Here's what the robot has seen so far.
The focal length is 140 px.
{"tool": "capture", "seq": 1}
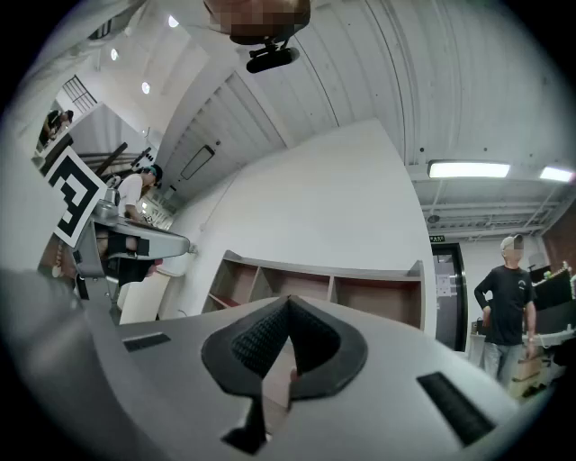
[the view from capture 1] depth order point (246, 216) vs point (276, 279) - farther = Point (246, 216)
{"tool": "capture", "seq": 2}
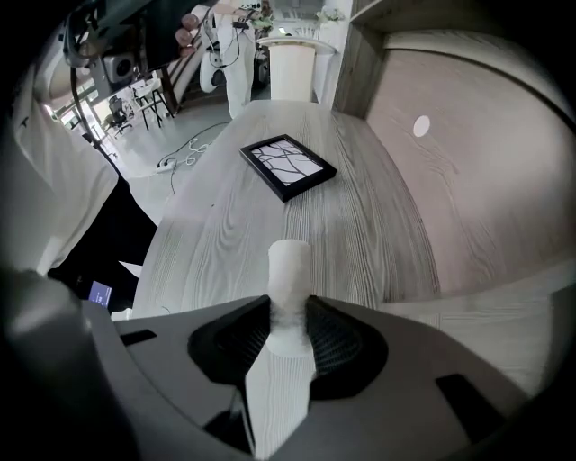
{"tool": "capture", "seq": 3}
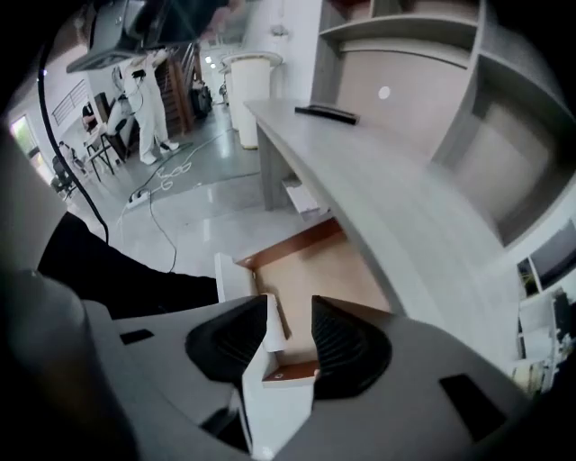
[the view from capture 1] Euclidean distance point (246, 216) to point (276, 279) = 672 mm
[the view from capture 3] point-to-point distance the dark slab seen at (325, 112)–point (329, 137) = 177 mm
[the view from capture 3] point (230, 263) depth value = 205 mm
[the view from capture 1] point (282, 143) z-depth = 1677 mm
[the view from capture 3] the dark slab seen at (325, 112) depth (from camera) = 256 mm
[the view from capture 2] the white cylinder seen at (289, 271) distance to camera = 107 mm
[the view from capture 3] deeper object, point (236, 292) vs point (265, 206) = Point (265, 206)
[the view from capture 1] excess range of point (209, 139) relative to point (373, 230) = 1238 mm
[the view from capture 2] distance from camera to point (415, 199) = 218 mm
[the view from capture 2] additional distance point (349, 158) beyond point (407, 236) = 79 mm
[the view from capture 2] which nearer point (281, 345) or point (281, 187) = Point (281, 345)
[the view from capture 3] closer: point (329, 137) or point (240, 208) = Point (329, 137)
